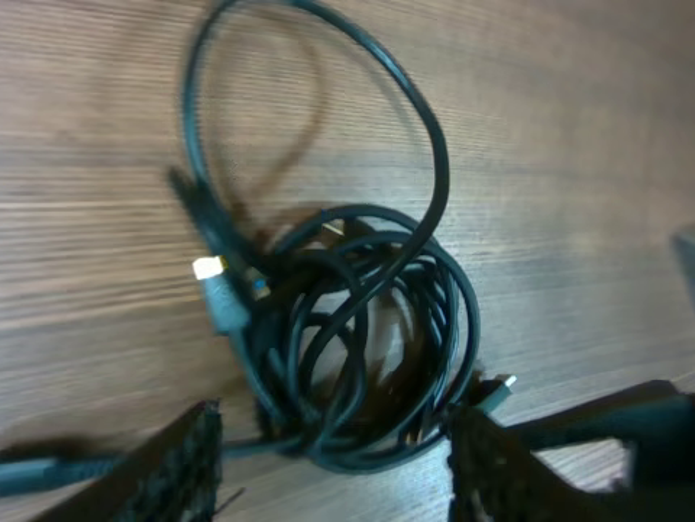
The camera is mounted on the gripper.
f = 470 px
camera to the point at (x=102, y=273) distance pls Answer: Roughly 0.166 m.
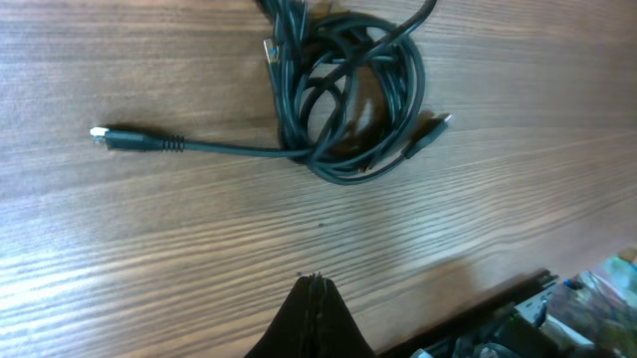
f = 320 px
camera to the point at (x=255, y=192) distance pls Answer: Roughly 0.228 m.
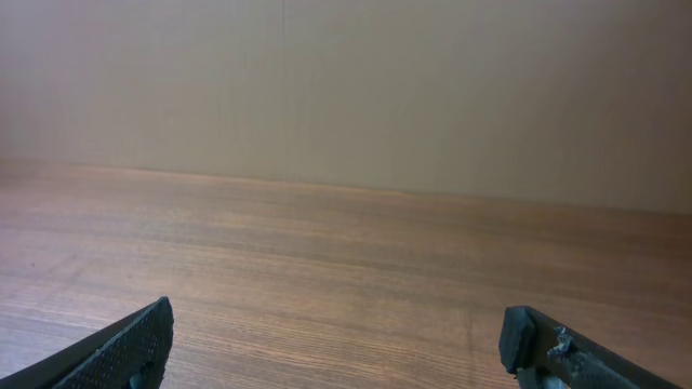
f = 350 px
camera to the point at (x=401, y=115) distance pls Answer: Roughly 0.581 m.
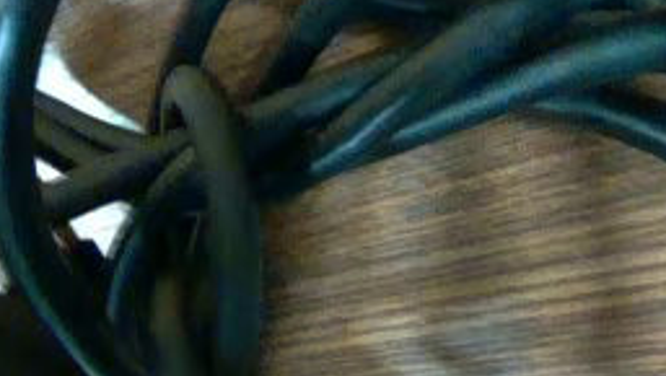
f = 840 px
camera to the point at (x=646, y=333) distance pls Answer: Roughly 0.106 m.
